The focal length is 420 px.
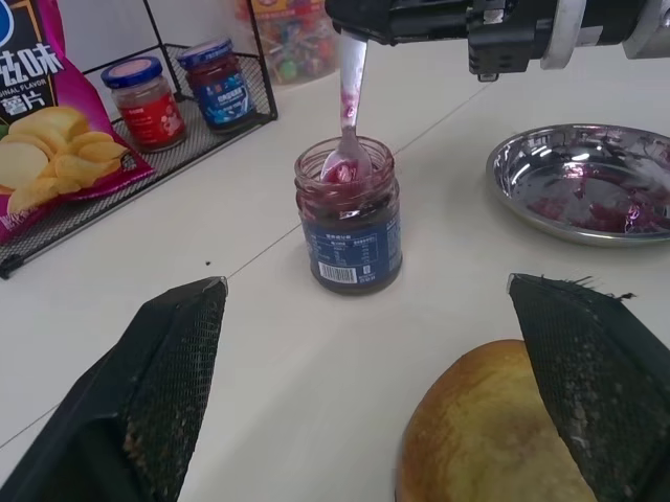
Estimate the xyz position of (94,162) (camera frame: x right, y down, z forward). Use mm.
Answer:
(-205, -78, 352)

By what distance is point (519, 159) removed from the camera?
31.2 cm

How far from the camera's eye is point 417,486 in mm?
150

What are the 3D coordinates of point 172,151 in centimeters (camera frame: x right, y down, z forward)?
(-17.3, -10.9, 44.0)

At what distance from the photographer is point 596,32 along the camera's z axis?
171 mm

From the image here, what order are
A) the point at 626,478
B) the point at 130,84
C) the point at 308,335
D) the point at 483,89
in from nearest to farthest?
the point at 626,478
the point at 308,335
the point at 130,84
the point at 483,89

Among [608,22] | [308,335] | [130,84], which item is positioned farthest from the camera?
[130,84]

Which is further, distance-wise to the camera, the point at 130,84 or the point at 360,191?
the point at 130,84

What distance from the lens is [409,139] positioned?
0.39 metres

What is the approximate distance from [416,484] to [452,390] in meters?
0.04

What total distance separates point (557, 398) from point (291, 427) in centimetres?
14.1

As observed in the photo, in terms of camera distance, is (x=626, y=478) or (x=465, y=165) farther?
(x=465, y=165)

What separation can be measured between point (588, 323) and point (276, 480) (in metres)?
0.15

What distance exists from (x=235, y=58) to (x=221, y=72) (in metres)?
0.03

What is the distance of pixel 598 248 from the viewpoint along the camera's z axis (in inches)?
9.97

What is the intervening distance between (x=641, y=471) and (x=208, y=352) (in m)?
0.08

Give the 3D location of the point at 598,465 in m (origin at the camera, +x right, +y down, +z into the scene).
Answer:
(0.045, 0.036, 0.070)

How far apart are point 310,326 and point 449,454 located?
10.7 cm

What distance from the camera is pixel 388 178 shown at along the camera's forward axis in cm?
21.3

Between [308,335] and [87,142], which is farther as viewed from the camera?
[87,142]

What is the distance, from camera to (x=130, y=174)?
0.39 metres

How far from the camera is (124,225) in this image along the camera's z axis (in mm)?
347

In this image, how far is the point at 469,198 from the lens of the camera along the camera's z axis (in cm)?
31.1
